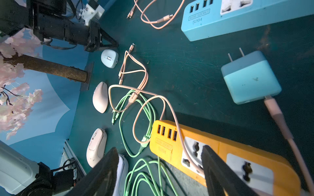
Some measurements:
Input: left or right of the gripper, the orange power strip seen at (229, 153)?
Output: right
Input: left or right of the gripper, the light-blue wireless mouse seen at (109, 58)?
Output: left
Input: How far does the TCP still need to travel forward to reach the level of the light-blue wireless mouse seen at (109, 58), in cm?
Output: 33.3 cm
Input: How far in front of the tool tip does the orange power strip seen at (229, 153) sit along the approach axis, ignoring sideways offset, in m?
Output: 0.015 m
